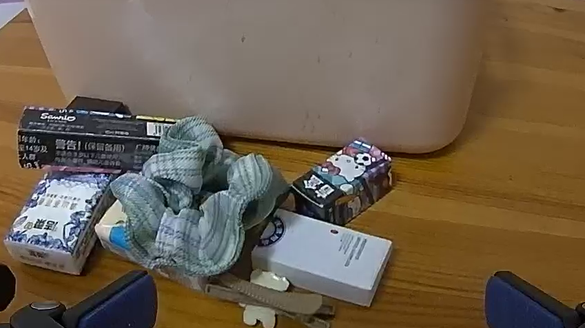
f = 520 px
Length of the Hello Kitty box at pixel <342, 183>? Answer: 5.4 centimeters
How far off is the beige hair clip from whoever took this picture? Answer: 22.3 centimeters
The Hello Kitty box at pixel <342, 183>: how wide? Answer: 3.3 centimeters
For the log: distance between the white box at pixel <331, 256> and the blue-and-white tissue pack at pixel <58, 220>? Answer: 14.2 centimeters
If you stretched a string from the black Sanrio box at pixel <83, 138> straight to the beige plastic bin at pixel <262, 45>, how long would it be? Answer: 10.7 centimeters
